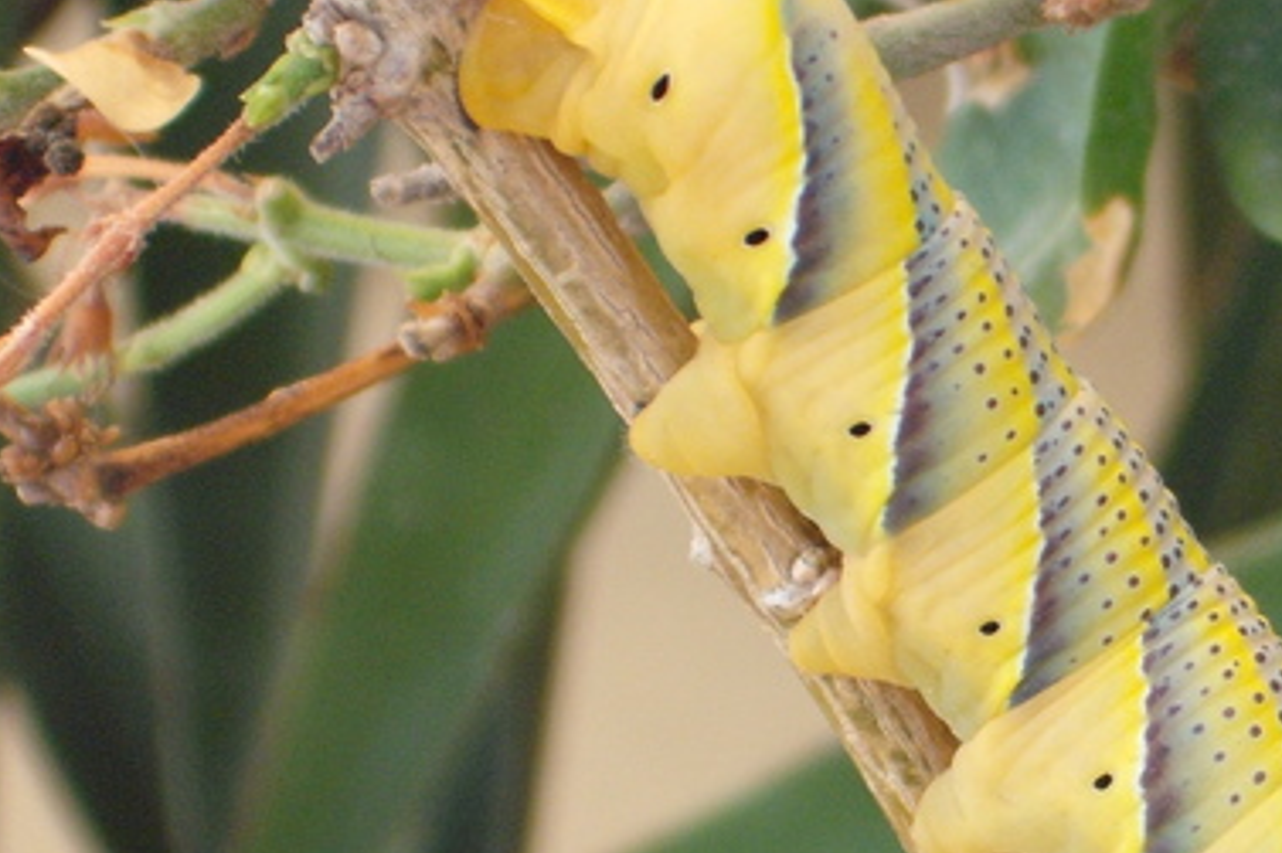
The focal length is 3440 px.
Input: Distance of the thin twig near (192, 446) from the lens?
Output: 18.5 centimeters
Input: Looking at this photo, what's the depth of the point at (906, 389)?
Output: 19.7 centimeters
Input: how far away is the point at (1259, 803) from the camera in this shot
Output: 20.4 centimeters
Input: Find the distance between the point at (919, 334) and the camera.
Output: 19.9 centimeters
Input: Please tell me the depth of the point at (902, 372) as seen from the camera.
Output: 19.7 centimeters
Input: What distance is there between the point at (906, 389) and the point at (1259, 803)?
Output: 3.2 centimeters
